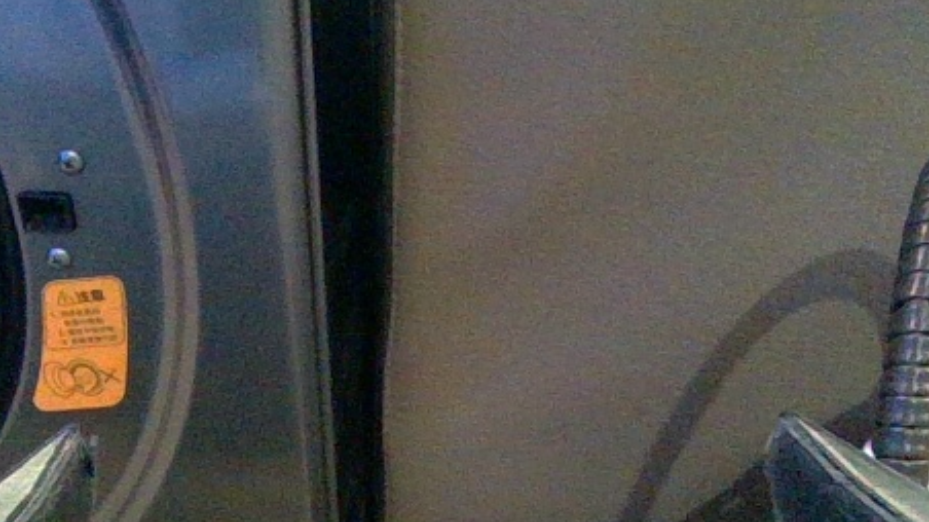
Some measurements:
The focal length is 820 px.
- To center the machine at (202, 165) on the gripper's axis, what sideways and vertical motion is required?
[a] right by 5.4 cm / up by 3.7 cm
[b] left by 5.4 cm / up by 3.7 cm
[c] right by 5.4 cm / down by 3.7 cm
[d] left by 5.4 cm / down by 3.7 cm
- d
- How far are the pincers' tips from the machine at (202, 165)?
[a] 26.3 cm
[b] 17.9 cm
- b
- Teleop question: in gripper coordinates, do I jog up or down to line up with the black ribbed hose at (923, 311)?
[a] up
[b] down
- b
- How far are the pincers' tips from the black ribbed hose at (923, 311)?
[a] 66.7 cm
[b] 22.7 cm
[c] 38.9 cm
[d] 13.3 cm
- d
